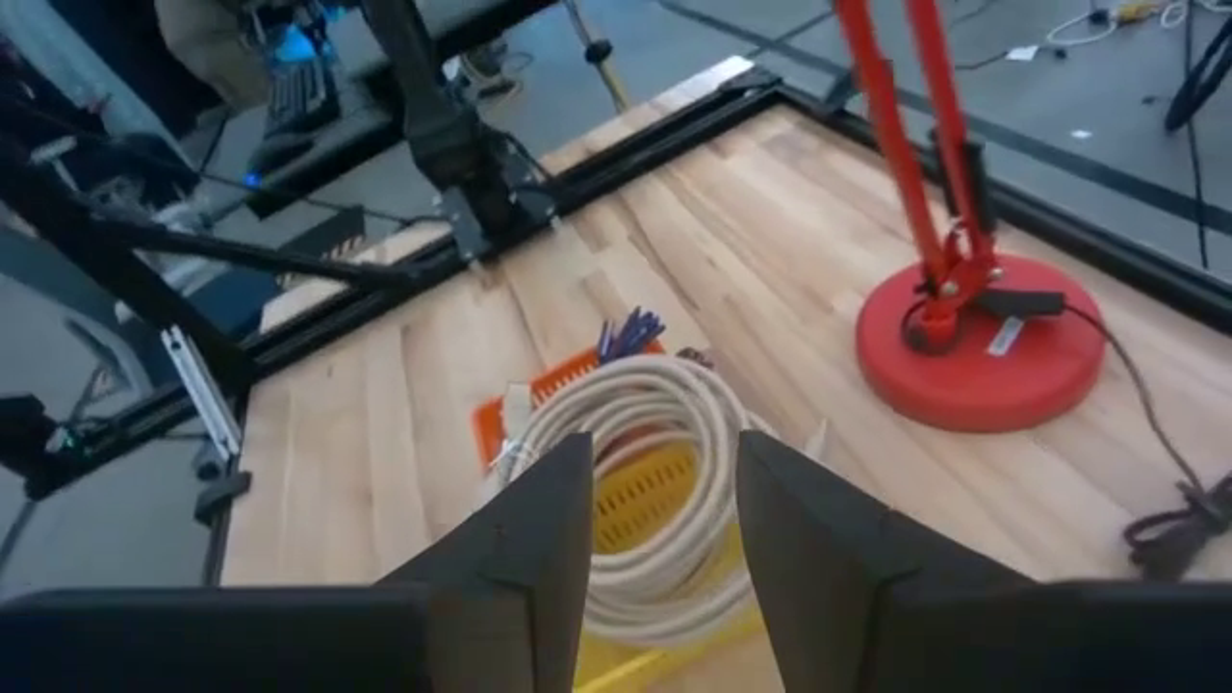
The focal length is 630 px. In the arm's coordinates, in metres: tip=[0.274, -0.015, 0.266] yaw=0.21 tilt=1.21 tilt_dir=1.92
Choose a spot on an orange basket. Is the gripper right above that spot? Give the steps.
Orange basket: pixel (486, 420)
Spot straight below the gripper: below the picture
Offset right in the picture ≈ -0.194 m
Offset up in the picture ≈ 0.244 m
Picture right, in the arm's axes = (cos(yaw), sin(yaw)) = (cos(0.21), sin(0.21)) = (0.978, 0.208)
Picture up, in the arm's axes = (-sin(yaw), cos(yaw)) = (-0.208, 0.978)
Move = offset right * picture right + offset up * picture up = -0.194 * (0.978, 0.208) + 0.244 * (-0.208, 0.978) = (-0.240, 0.198) m
Target = tip + move = (0.274, -0.015) + (-0.240, 0.198) = (0.034, 0.183) m
Distance to move = sqrt((-0.240)^2 + 0.198^2) = 0.311 m
Lined up (within 0.02 m)? 0.311 >= 0.02, so no
